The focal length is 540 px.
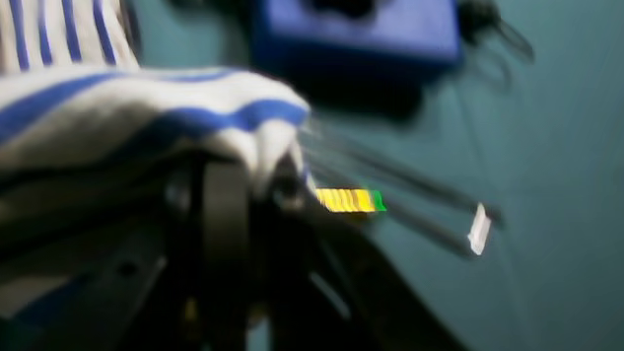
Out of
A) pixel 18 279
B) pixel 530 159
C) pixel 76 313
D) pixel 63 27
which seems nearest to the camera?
pixel 76 313

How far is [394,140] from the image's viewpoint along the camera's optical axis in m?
0.347

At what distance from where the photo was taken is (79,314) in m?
0.070

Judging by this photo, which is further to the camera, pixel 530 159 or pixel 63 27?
pixel 530 159

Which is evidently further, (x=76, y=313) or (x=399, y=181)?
(x=399, y=181)

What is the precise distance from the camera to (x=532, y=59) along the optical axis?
42.3 centimetres

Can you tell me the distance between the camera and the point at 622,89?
1.465 feet

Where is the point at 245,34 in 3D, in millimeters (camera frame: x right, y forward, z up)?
(-41, 333, 85)

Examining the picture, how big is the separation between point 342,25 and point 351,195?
0.313 feet

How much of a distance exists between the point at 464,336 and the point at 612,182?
175 millimetres

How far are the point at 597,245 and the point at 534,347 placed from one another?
9.2 cm

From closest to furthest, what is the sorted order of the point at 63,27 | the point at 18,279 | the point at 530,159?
the point at 18,279 → the point at 63,27 → the point at 530,159

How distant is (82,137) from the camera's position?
111 mm

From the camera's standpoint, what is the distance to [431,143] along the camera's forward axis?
1.174 feet

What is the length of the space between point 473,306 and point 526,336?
0.039 m

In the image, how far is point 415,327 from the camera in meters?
0.071

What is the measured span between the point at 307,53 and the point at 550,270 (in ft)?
0.672

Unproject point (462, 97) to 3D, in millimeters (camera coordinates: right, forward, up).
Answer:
(99, 383, 52)

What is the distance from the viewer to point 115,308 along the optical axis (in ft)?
0.234

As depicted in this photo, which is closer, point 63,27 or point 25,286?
point 25,286

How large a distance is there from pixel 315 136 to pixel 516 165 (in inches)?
5.67

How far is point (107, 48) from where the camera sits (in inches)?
11.58

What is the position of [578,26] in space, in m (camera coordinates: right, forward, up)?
(0.204, 0.456, 0.114)
